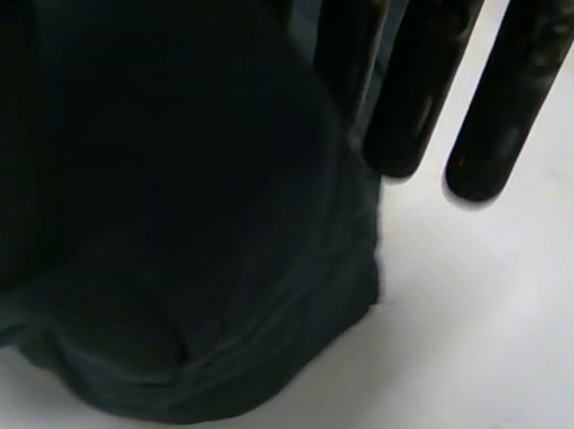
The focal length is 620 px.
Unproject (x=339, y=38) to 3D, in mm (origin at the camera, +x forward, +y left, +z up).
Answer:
(148, -12, 41)

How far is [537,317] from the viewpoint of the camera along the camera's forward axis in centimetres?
23.2

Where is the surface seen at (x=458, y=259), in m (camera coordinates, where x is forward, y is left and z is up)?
(0.243, -0.067, -0.018)

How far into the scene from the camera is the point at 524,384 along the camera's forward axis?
0.20 metres

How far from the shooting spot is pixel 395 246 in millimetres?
234

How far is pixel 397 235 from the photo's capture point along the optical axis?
0.787 feet

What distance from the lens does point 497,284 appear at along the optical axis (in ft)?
0.78

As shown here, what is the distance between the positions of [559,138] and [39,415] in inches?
13.63

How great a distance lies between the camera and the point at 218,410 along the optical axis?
0.15 m

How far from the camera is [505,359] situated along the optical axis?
0.21 metres

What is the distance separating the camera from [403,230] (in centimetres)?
24.4

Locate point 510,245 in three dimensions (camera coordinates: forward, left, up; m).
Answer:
(0.264, -0.094, -0.013)

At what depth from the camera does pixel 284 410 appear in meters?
0.16
